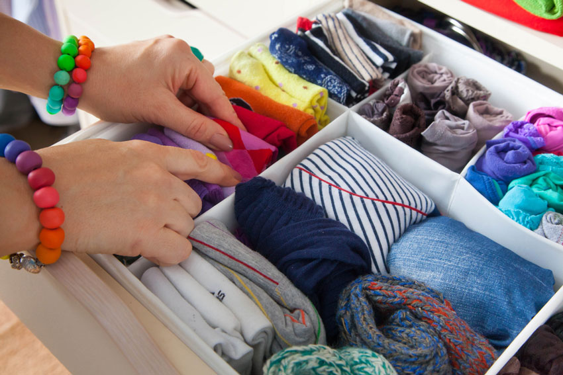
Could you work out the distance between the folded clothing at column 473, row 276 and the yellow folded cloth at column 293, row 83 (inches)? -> about 10.0 inches
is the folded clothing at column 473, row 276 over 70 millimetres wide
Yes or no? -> yes
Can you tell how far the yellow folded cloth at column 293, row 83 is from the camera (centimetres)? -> about 71.0 centimetres
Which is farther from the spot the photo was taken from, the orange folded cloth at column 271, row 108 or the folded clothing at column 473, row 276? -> the orange folded cloth
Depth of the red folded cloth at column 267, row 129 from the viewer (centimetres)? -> about 66.0 centimetres
